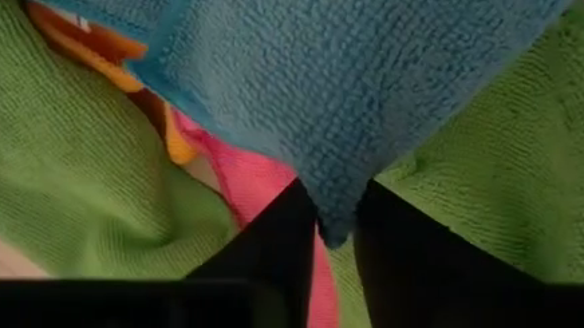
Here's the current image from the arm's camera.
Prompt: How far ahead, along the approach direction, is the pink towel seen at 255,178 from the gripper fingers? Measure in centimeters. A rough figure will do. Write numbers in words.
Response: Six centimetres.

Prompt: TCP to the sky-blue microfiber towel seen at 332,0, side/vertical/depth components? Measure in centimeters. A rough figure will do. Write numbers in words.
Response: Zero centimetres to the left, five centimetres up, one centimetre back.

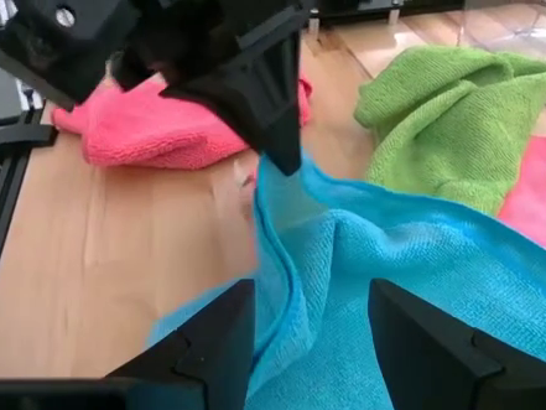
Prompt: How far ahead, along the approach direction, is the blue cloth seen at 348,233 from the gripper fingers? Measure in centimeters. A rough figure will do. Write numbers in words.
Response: Ten centimetres.

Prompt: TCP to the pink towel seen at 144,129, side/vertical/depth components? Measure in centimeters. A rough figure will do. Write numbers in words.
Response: Twelve centimetres to the left, two centimetres up, twenty-three centimetres forward.

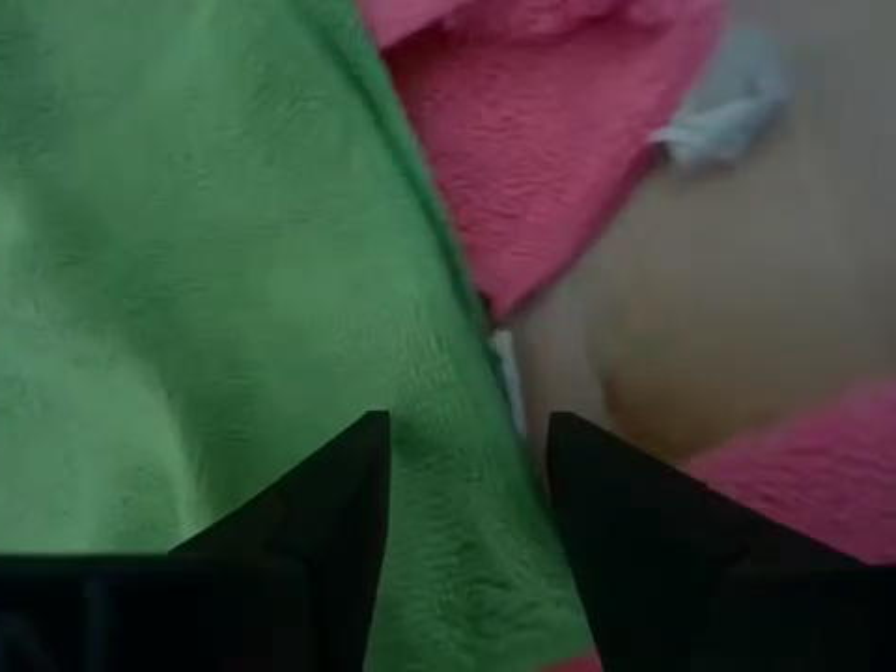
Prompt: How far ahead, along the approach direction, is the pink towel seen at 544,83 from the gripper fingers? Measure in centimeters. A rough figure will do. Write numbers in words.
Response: Three centimetres.

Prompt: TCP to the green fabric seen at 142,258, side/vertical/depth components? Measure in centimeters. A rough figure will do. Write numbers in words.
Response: Eight centimetres to the left, two centimetres up, four centimetres forward.

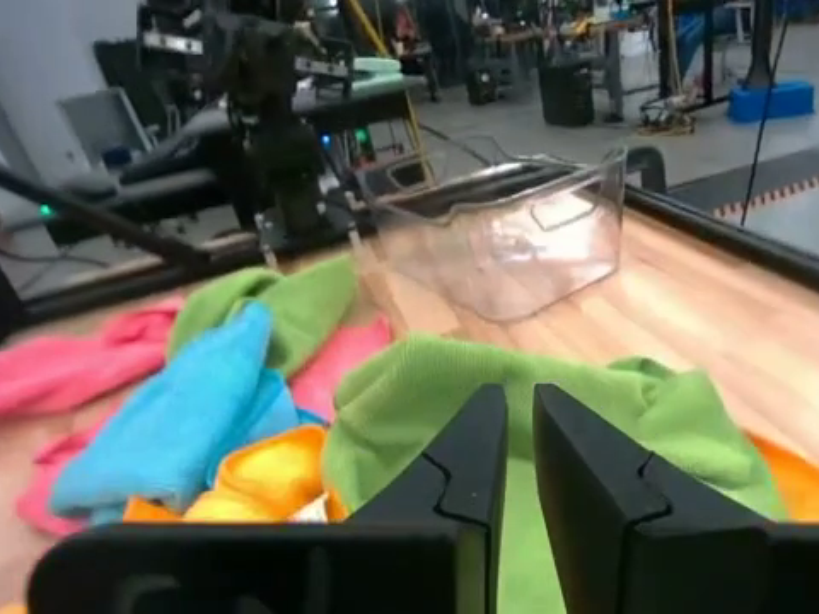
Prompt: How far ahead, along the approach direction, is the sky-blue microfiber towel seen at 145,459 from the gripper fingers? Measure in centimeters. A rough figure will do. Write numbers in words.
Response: Sixteen centimetres.

